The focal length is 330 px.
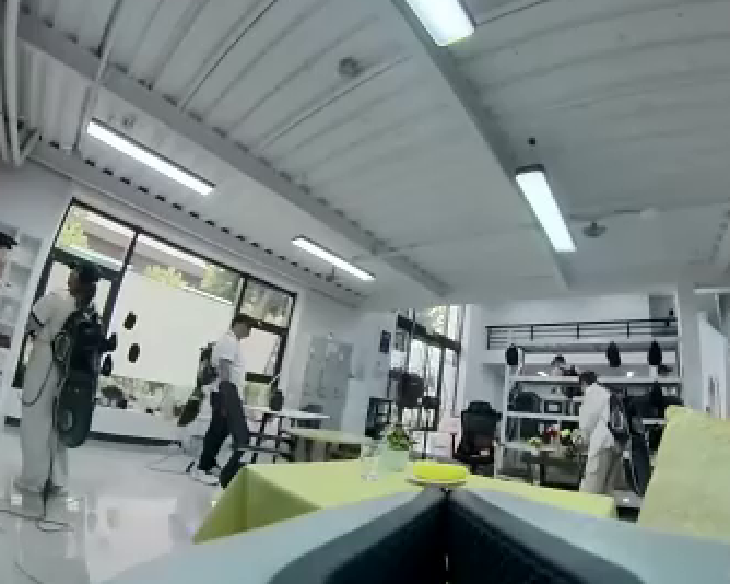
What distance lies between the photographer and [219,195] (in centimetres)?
376.1

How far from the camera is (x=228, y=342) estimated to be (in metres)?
3.214

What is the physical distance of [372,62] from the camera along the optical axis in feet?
6.189

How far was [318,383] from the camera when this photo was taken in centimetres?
498.5

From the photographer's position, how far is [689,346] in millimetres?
2455

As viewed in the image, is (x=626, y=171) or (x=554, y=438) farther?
(x=554, y=438)

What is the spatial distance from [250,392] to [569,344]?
4503 millimetres

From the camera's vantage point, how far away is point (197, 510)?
7.594 feet

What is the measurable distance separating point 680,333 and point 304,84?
433.1 centimetres

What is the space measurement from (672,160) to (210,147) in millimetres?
3655

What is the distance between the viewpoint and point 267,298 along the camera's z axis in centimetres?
517.1

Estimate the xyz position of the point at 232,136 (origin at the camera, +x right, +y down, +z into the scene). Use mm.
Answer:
(-1176, -1339, 2785)

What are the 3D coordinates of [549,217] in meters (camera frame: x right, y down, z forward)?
(1.417, -0.621, 2.301)

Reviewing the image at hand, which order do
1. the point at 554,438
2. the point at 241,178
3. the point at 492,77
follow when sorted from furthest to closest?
1. the point at 241,178
2. the point at 554,438
3. the point at 492,77

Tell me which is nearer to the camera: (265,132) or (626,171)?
(626,171)

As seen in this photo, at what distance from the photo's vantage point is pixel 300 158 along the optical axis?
2.938 m

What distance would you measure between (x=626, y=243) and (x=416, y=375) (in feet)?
12.311
